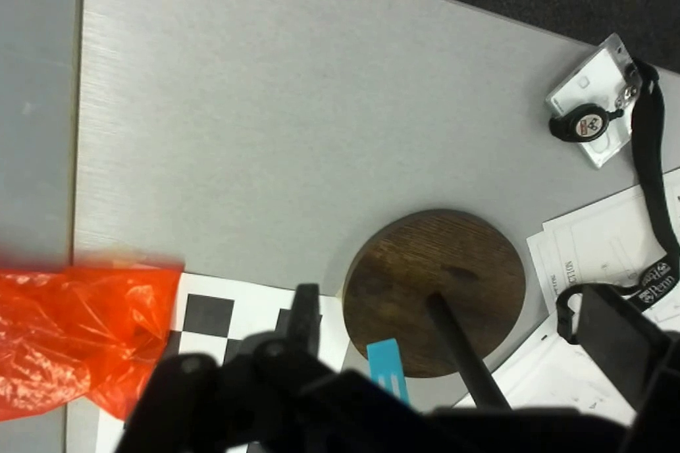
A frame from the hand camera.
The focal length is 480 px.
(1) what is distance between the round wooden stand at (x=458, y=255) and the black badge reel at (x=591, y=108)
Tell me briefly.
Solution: Best guess: 0.153 meters.
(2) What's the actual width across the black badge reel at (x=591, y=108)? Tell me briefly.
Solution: Close to 0.073 meters.
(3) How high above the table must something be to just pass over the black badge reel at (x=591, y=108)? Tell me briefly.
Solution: It reaches 0.028 meters.
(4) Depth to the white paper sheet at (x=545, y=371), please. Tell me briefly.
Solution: I'd estimate 0.492 meters.
